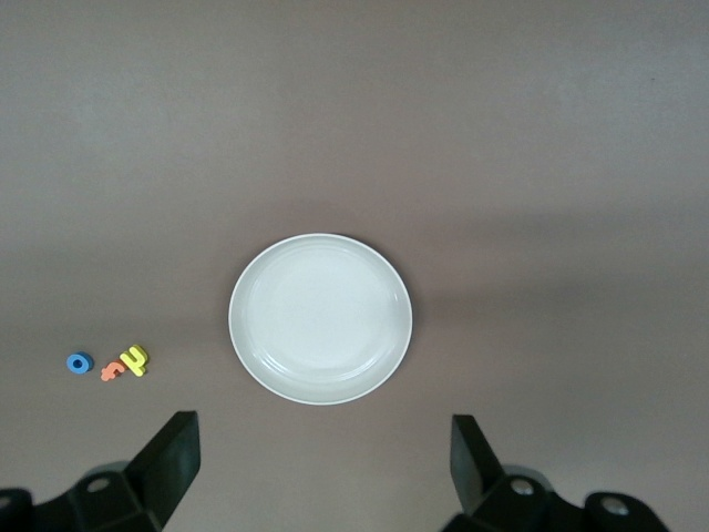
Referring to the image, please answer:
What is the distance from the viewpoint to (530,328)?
49.2 centimetres

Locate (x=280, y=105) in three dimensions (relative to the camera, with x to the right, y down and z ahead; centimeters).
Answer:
(-7.7, -16.3, 42.9)

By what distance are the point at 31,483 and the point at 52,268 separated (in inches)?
11.62

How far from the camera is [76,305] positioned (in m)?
0.48

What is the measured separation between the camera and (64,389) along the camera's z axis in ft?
1.67

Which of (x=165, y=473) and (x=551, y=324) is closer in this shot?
(x=165, y=473)

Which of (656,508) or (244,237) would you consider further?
(656,508)

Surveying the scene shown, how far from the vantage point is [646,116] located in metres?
0.43

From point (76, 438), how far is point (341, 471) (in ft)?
1.09

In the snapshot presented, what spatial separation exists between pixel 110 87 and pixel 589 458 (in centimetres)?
69.2

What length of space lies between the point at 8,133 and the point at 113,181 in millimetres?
111

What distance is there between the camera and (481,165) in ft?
1.46

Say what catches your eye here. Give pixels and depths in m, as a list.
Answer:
- beige plate [320,318]: 0.484 m

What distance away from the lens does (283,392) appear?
49.0cm

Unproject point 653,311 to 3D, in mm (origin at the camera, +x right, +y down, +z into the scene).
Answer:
(339, 51, 487)

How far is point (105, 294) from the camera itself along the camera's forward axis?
47.9 cm

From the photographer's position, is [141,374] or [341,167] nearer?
[341,167]

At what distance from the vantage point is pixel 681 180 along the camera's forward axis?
1.476 feet
